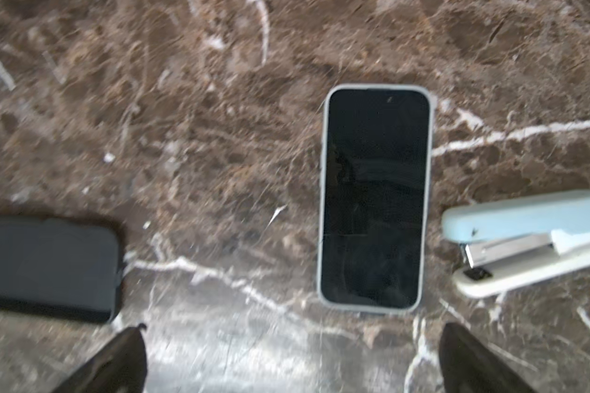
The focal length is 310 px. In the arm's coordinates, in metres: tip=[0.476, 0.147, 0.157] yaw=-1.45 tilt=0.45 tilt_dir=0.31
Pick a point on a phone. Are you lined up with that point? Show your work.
Phone: at (378, 118)
Going straight down, the gripper lands at: (307, 230)
Error right in the image: about 0.051 m
Error up in the image: about 0.076 m
Image right, in the arm's axes = (cos(yaw), sin(yaw)) = (cos(-1.45), sin(-1.45)) = (0.121, -0.993)
Image up, in the arm's axes = (-sin(yaw), cos(yaw)) = (0.993, 0.121)
Move = error right * image right + error up * image up = 0.051 * (0.121, -0.993) + 0.076 * (0.993, 0.121) = (0.082, -0.041) m
Goal = tip + move = (0.476, 0.147) + (0.082, -0.041) = (0.558, 0.106) m
Distance to move = sqrt(0.082^2 + (-0.041)^2) = 0.092 m
Lined up (within 0.02 m)? 0.092 >= 0.02, so no
